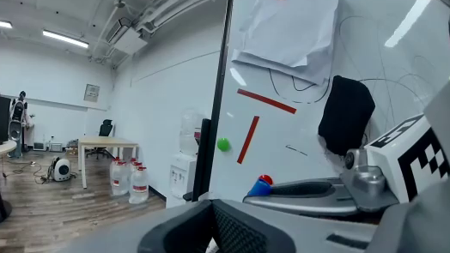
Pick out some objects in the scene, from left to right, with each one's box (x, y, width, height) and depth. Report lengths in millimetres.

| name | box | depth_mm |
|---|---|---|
| black office chair | [86, 119, 26, 41] | 2955 |
| clear water bottle | [111, 160, 18, 36] | 1680 |
| clear water bottle | [129, 166, 20, 38] | 1655 |
| clear water bottle | [179, 109, 23, 47] | 1320 |
| green round magnet | [216, 138, 14, 14] | 282 |
| blue plastic object | [248, 179, 23, 17] | 126 |

